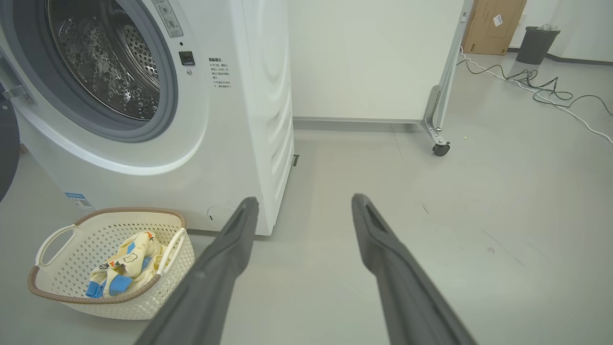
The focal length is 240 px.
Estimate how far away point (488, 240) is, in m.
0.636
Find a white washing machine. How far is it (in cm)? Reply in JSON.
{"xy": [169, 106], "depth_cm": 43.5}
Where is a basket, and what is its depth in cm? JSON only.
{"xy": [58, 279], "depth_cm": 47.7}
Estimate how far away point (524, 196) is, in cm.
75.9
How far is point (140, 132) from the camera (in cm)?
48.4
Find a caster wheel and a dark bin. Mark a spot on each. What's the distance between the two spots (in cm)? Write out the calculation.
Caster wheel: at (441, 149), depth ≈ 93.7 cm
Dark bin: at (539, 39), depth ≈ 201.3 cm
Gap in the image plane ≈ 188.4 cm
Depth gap = 201.3 - 93.7 = 107.6 cm
Straight-line distance = √(gap in the image plane² + depth gap²) = √(188.4² + 107.6²) = 217.0 cm
